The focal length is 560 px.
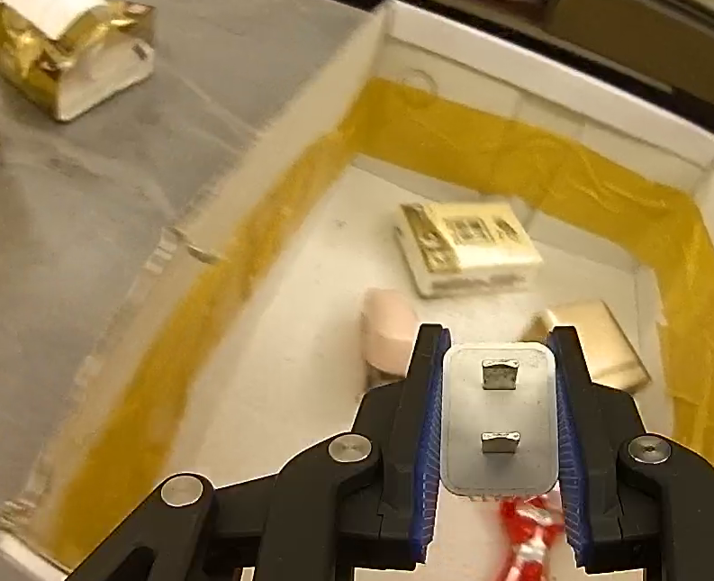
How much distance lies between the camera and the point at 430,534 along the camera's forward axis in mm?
81

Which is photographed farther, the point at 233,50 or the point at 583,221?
the point at 233,50

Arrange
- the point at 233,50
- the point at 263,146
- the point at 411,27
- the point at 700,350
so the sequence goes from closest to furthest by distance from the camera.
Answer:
the point at 263,146 < the point at 700,350 < the point at 411,27 < the point at 233,50

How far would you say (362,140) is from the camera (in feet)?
1.140

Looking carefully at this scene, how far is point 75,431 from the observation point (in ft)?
0.406

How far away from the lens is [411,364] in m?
0.107

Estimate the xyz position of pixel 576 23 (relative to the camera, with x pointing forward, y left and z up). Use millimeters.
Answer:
(1277, -569, 710)

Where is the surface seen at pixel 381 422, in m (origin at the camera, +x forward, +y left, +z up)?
(0.098, -0.004, -0.023)

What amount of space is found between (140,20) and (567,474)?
15.75 inches

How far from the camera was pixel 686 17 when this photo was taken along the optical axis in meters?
1.155

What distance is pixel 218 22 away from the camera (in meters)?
0.468

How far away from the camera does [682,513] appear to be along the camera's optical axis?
6.2cm

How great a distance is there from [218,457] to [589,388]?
0.185m

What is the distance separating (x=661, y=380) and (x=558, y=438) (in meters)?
0.223

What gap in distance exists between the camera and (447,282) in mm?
304

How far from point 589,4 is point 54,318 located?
56.65 inches

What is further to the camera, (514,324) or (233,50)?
(233,50)

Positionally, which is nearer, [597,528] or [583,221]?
[597,528]

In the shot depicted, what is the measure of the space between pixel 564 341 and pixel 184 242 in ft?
0.332

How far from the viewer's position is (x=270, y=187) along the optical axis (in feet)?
0.705

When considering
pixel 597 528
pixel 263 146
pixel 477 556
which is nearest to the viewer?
pixel 597 528

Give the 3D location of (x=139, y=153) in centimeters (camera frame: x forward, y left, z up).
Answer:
(34.3, 14.8, 8.3)

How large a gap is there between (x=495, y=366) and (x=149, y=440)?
4.91 inches
